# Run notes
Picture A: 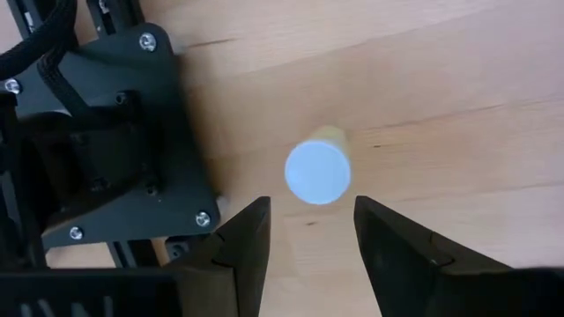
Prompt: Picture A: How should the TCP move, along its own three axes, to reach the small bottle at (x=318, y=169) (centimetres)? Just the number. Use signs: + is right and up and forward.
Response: 0.3, 1.5, 0.6

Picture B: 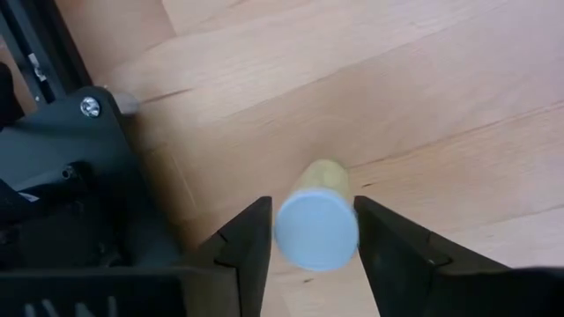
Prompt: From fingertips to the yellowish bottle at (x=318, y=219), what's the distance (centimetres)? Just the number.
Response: 2.4

